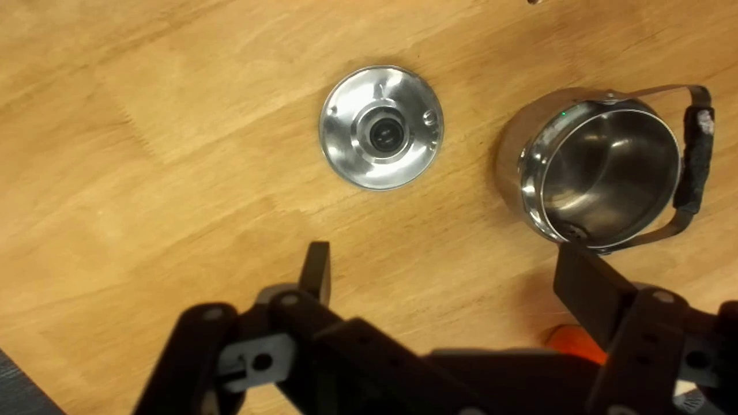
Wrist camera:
[request] Work out how far the pot at (612, 173) is from the camera's viewpoint.
[1] 59.6 centimeters
[2] 19.3 centimeters
[3] 33.9 centimeters
[4] 11.0 centimeters
[reply] 3
[request] What depth would a depth sensor at the camera report for point (71, 213)?
[1] 33.6 centimeters
[2] 53.3 centimeters
[reply] 1
[request] Who's farther from the camera here, point (320, 134) or point (228, 291)?
[1] point (228, 291)
[2] point (320, 134)
[reply] 1
[request] please estimate depth for point (372, 174)
[1] 33.0 centimeters
[2] 20.7 centimeters
[reply] 1
[request] distance from the pot at (612, 173) to point (320, 134)?
[1] 34.9 centimeters
[2] 15.6 centimeters
[3] 23.4 centimeters
[4] 10.5 centimeters
[reply] 3
